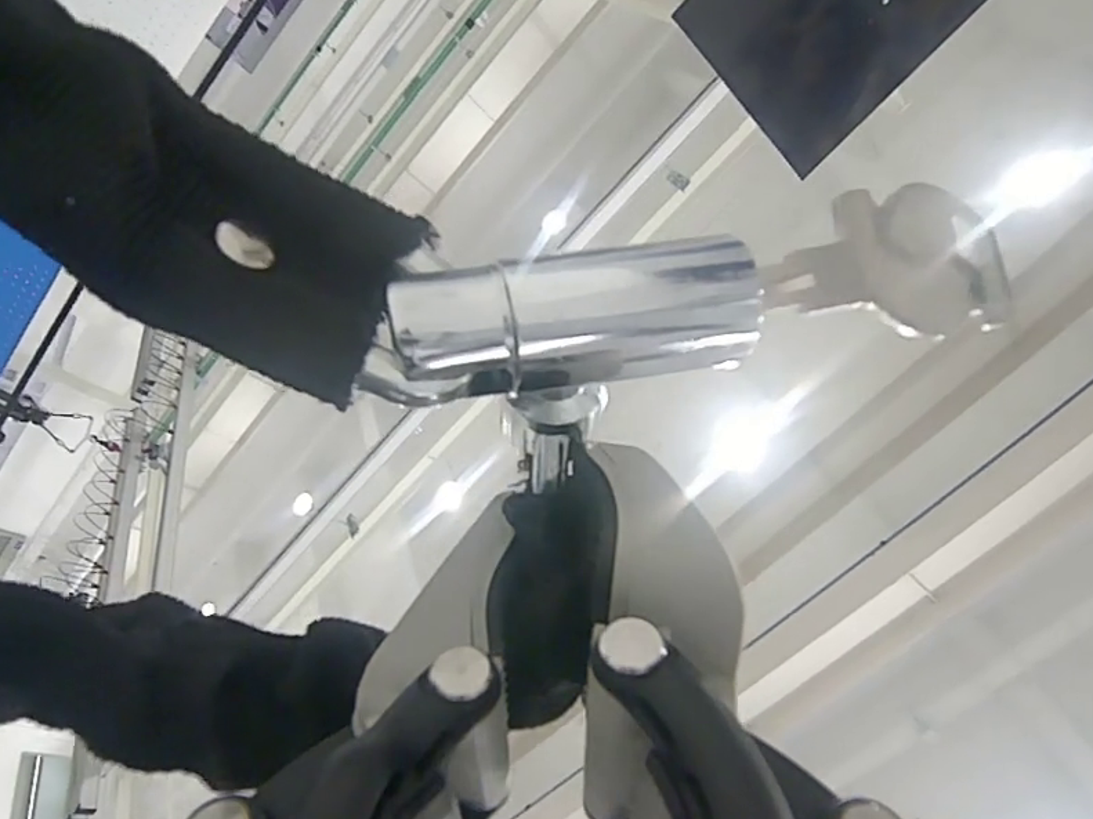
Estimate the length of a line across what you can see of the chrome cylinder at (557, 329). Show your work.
Actual span ≈ 2.1 cm
Endpoints: (548, 254), (564, 387)
Span in pixels = sqrt((564 - 548)^2 + (387 - 254)^2) = 134 px
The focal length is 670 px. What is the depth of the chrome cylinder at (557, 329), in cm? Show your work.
Distance from the camera = focal length * actual span / span in pixels = 670 * 2.1 / 134 = 10.5 cm
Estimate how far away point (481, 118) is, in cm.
513.0
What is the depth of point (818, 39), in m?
2.636
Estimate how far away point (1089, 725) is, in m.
3.257
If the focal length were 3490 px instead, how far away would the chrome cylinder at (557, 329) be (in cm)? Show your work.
Distance from the camera = focal length * actual span / span in pixels = 3490 * 2.1 / 134 = 54.7 cm
